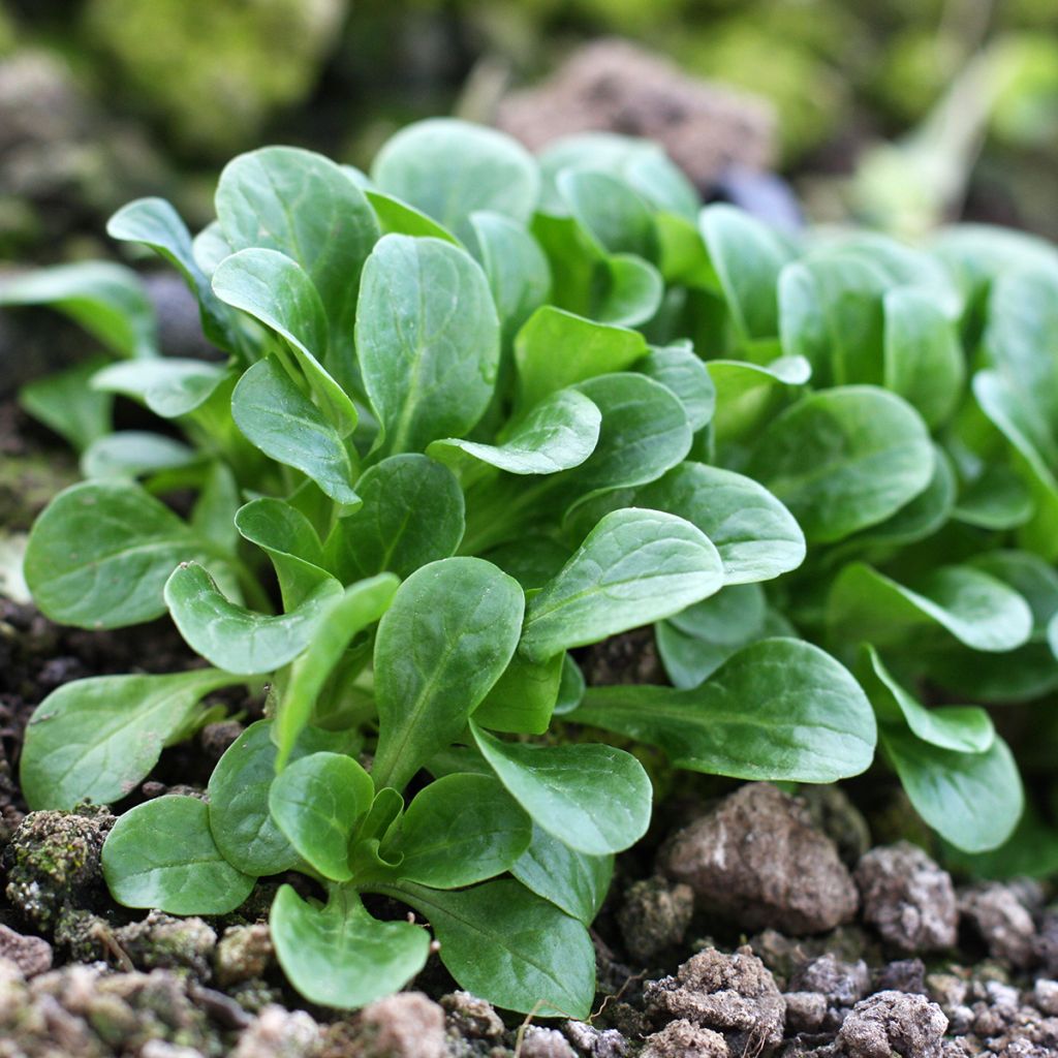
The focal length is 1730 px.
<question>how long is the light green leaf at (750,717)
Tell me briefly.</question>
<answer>The longest measurement of the light green leaf at (750,717) is around 4.9 centimeters.</answer>
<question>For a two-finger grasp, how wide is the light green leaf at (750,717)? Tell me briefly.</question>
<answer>To fit around the light green leaf at (750,717), the fingers should spread 2.1 centimeters.</answer>
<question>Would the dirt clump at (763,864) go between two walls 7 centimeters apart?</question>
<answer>yep</answer>
